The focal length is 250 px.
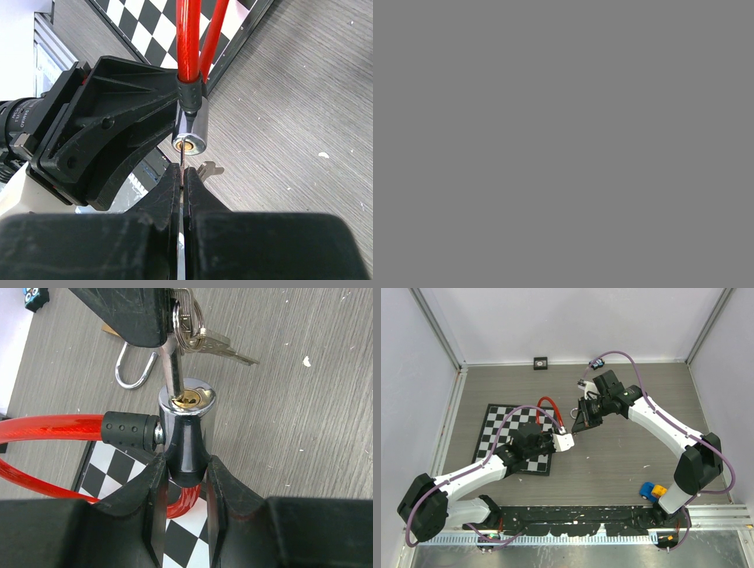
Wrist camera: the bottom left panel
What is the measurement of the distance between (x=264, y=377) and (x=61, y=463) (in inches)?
12.94

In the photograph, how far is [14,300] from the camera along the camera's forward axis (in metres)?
0.48

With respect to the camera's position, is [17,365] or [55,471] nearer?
[55,471]

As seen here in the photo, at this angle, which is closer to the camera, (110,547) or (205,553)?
(110,547)

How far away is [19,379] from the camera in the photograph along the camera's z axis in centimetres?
48.7

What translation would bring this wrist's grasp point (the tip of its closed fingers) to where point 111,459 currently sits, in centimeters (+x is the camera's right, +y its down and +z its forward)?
(-9.2, 2.1, 16.6)

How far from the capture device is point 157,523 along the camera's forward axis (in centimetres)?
9.5

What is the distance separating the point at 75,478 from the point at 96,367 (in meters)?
0.16

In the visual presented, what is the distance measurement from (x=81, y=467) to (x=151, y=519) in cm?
29.4

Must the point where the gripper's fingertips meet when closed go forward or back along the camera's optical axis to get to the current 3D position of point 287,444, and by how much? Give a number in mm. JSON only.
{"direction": "forward", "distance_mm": 85}

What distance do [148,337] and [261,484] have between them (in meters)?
0.20

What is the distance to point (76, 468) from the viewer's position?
0.38m

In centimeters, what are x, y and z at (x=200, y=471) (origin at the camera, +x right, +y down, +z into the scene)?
(0.7, 2.2, 12.5)

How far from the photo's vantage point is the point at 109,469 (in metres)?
0.32

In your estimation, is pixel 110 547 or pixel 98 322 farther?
pixel 98 322

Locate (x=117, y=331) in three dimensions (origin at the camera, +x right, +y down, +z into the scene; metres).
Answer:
(-0.022, -0.030, 0.079)

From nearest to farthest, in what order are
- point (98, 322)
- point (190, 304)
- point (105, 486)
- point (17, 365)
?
point (190, 304) < point (105, 486) < point (98, 322) < point (17, 365)

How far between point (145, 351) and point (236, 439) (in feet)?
0.57

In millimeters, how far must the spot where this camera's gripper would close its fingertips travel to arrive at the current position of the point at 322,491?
141

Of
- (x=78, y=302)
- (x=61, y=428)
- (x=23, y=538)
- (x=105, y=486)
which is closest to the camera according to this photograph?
(x=23, y=538)

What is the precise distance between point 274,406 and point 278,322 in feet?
0.28

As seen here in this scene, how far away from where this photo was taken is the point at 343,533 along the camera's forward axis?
0.103 feet

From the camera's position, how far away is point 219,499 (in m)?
0.08

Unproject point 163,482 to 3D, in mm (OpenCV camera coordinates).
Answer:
(-10, 24, 113)

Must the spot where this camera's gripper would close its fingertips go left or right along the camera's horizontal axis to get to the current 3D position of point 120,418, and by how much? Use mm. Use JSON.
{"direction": "left", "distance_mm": 30}

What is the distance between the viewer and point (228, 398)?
10.62 inches

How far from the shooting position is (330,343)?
22.7 centimetres
